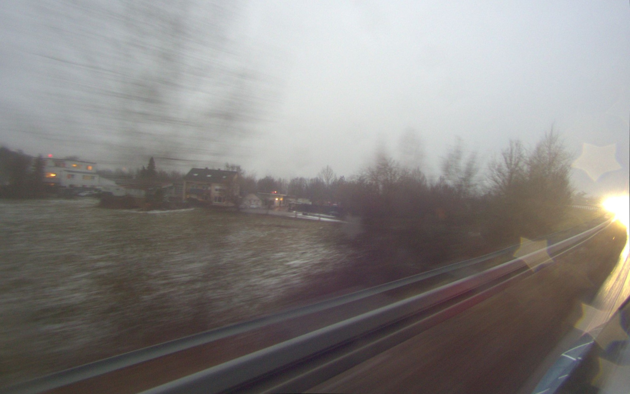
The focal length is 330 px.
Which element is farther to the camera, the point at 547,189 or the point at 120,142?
the point at 547,189

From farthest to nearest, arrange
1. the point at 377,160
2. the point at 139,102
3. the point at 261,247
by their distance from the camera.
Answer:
the point at 261,247, the point at 377,160, the point at 139,102

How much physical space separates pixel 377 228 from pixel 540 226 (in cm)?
1560

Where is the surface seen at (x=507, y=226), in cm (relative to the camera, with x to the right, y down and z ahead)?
(1257, 204, 2085)

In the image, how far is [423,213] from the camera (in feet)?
37.1

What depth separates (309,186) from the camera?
7542 cm

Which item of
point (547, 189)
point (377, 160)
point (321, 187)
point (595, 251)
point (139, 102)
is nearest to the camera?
point (139, 102)

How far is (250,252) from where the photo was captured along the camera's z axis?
29036 millimetres

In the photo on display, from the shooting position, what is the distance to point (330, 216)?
1176 centimetres

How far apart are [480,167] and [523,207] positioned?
360 cm

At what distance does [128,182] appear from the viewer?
17.0 ft

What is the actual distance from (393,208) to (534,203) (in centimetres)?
1596

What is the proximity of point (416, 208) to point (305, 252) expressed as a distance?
2146 centimetres

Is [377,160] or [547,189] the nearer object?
[377,160]

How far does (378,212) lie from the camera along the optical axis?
982cm

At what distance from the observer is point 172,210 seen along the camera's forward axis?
8.10m

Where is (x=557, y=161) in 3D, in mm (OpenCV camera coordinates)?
(17752, -2233, 23409)

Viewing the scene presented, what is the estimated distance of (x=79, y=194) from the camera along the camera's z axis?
5.97 m

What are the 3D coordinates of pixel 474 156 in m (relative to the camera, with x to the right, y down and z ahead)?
(9.88, -2.11, 19.63)

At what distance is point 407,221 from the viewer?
979 centimetres

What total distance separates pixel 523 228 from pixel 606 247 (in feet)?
32.9

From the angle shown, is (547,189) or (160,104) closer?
(160,104)

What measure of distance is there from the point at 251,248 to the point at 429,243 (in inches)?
947
